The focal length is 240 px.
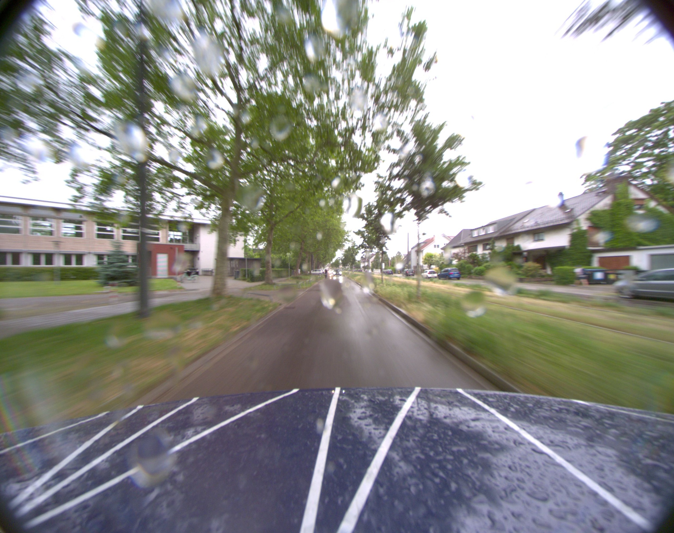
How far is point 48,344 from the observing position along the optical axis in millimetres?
4949

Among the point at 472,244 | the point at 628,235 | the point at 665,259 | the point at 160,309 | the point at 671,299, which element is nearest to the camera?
the point at 160,309

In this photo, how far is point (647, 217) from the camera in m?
24.3

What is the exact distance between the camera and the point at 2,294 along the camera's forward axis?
545 inches

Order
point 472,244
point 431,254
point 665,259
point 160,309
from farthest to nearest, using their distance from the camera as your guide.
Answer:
point 431,254 → point 472,244 → point 665,259 → point 160,309

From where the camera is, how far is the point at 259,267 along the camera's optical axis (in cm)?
3416

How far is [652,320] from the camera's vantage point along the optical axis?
7.79 m

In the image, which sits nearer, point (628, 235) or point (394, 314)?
point (394, 314)

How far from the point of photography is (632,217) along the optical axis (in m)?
23.9

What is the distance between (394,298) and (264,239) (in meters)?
19.9

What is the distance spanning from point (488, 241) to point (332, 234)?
26390 mm

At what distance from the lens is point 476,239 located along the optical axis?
1602 inches

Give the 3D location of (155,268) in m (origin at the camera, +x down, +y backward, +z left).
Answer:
(-0.06, -26.44, 20.41)

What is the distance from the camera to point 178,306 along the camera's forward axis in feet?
31.3

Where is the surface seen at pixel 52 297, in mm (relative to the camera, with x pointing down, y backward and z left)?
(1649, -13583, 16429)

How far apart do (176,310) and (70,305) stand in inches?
274

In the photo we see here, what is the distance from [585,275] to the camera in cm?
1804

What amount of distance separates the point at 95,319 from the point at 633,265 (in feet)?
120

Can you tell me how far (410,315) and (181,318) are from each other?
23.7 feet

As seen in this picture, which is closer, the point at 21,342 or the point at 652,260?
the point at 21,342

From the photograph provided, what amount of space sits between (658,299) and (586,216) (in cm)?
1786

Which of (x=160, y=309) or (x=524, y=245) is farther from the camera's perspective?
(x=524, y=245)

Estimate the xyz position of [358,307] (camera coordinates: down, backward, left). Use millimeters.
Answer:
(1606, -9901, -851)
